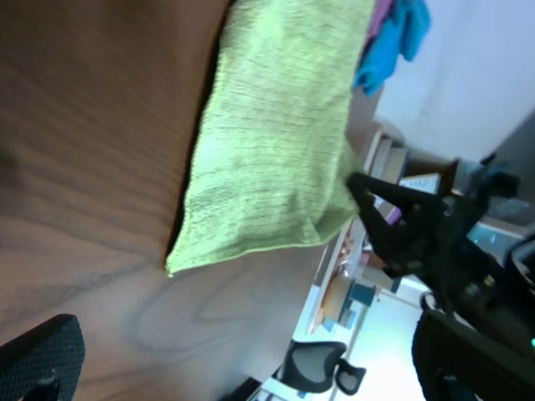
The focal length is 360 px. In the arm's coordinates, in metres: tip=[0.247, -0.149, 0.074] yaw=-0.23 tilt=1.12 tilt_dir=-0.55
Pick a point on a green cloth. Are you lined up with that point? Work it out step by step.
Green cloth: at (266, 198)
Going straight down, the gripper lands at: (13, 217)
Gap right in the image ≈ 0.179 m
Gap up in the image ≈ -0.125 m (as if seen from straight overhead; perspective puts the point's pixel above the landing spot)
Image right, in the arm's axes = (cos(yaw), sin(yaw)) = (cos(-0.23), sin(-0.23)) = (0.974, -0.228)
Image up, in the arm's axes = (-sin(yaw), cos(yaw)) = (0.228, 0.974)
Move = gap right × image right + gap up × image up = 0.179 × (0.974, -0.228) + (-0.125) × (0.228, 0.974) = (0.146, -0.163) m
New position = tip + move = (0.247, -0.149) + (0.146, -0.163) = (0.393, -0.312) m
Distance to move = √(0.146² + (-0.163)²) = 0.219 m
Lined up (within 0.02 m)? 0.219 ≥ 0.02, so no
